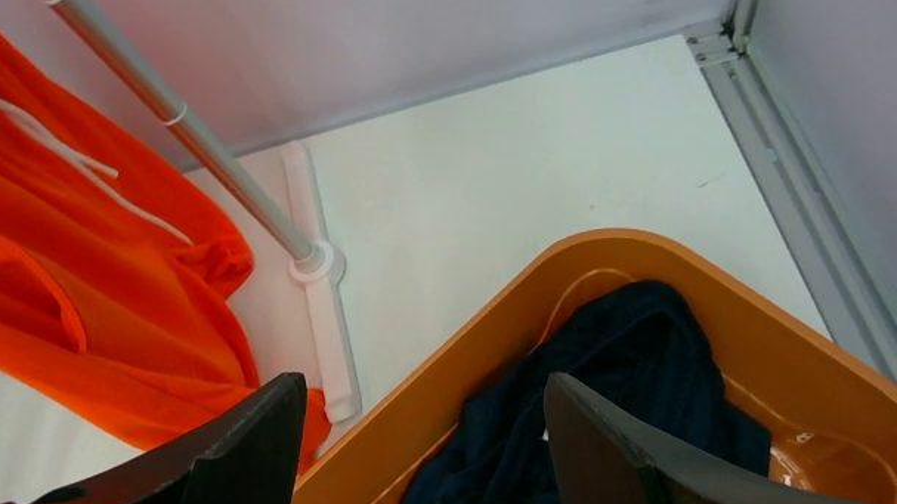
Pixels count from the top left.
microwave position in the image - not in view
